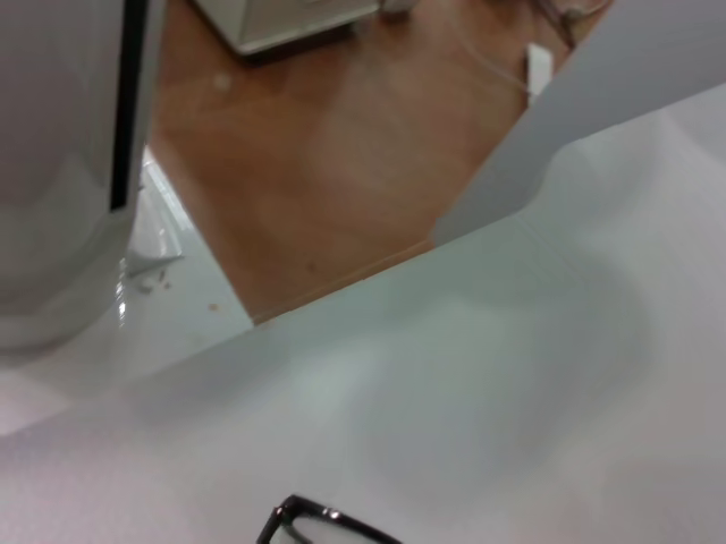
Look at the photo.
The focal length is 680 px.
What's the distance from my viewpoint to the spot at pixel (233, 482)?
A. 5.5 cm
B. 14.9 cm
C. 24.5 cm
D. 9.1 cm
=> C.
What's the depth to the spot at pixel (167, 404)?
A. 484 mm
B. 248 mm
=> B.
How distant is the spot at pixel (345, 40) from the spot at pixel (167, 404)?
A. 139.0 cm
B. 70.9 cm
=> A.
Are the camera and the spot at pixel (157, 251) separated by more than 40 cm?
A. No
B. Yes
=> B.
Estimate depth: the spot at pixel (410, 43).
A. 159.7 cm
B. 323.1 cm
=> A.
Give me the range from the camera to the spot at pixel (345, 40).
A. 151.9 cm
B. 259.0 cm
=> A.
